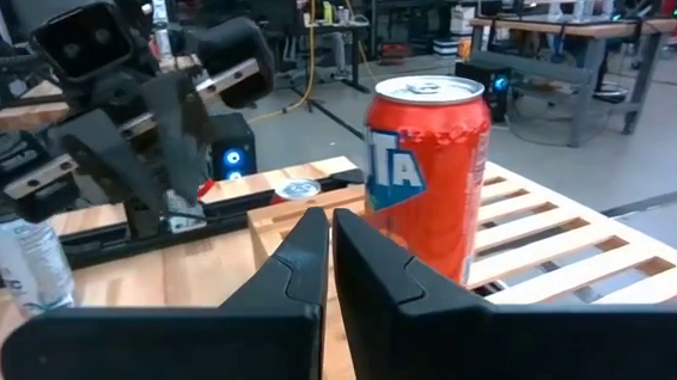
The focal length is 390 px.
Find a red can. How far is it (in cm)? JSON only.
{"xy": [428, 122], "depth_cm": 18.6}
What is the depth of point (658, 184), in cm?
225.8
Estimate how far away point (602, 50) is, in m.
2.623
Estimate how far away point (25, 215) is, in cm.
23.8
